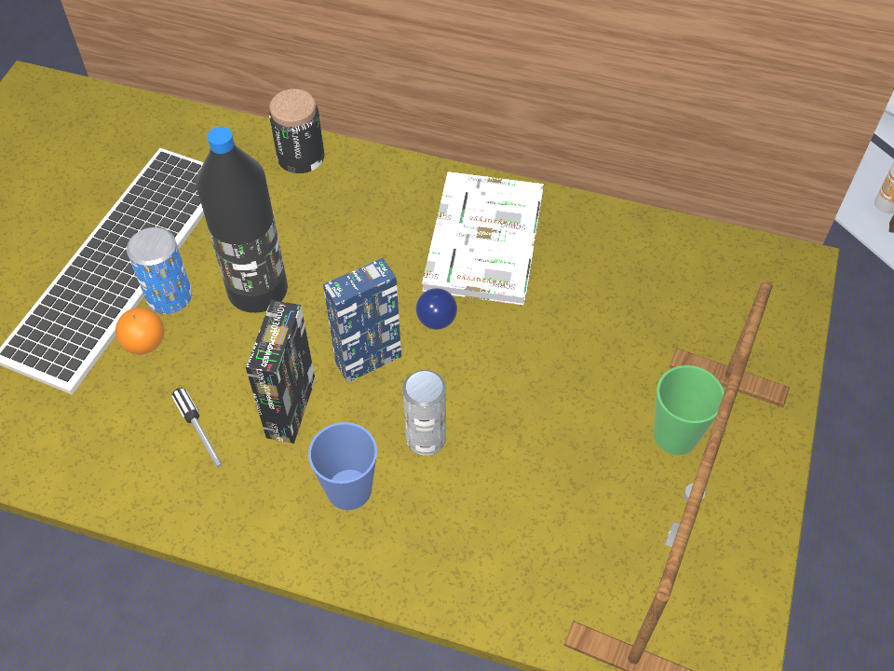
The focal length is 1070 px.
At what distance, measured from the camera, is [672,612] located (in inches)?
50.69

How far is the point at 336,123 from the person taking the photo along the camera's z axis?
1.972 metres

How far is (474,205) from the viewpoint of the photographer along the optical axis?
5.325 ft

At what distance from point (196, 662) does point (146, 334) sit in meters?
0.846

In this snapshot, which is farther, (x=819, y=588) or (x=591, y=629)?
(x=819, y=588)

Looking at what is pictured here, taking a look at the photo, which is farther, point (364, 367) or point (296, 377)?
point (364, 367)

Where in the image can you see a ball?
(436, 308)

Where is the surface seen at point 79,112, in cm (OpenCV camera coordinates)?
(-60.4, -36.7, 176.1)

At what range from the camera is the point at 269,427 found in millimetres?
1391

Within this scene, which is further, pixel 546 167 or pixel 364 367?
pixel 546 167

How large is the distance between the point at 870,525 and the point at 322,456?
1.342 metres

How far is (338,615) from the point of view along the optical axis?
207.7 cm

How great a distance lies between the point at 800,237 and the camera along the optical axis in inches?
72.71

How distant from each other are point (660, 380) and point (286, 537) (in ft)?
1.656

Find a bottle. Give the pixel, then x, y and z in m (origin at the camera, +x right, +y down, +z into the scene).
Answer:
(241, 224), at (-0.263, -0.143, 1.375)

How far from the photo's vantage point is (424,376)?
1.317 meters

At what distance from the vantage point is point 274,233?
144.4cm

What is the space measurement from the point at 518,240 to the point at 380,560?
0.526 metres

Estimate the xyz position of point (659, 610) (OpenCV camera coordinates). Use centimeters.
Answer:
(21.7, 28.1, 109.4)
